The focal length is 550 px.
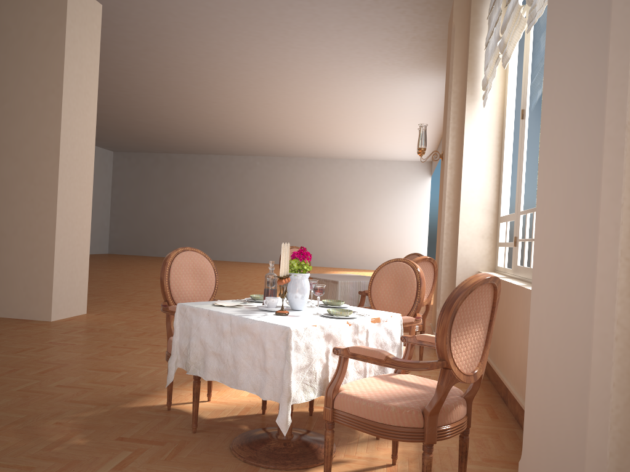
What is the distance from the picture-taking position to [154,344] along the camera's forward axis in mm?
4853

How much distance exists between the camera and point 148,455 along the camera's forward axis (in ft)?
8.10

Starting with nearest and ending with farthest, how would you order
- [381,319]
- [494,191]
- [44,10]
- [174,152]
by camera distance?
[381,319] < [494,191] < [44,10] < [174,152]

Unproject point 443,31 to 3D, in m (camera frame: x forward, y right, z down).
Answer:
(7.64, 1.78, -2.85)

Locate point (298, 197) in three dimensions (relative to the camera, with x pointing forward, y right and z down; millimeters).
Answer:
(20269, -615, -1415)

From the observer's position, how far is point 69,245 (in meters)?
6.00

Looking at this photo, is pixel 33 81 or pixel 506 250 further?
pixel 33 81

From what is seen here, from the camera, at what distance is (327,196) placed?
65.9 feet

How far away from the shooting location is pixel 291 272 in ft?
8.40

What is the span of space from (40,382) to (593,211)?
349 cm

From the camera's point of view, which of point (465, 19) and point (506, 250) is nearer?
point (506, 250)

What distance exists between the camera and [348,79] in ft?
33.2

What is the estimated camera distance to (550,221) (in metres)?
1.47

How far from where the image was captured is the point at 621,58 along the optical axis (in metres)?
1.09

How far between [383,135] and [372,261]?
5.86 meters

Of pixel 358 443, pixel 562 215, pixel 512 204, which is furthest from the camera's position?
pixel 512 204

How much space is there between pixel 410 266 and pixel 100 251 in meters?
19.6

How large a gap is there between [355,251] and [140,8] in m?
13.6

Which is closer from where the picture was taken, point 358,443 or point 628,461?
point 628,461

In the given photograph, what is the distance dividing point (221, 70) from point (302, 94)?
1.99 meters

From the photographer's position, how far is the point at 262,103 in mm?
12348

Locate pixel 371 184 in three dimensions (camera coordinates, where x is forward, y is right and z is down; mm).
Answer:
(19852, 2059, -1877)

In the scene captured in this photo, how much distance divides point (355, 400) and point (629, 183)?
51.9 inches
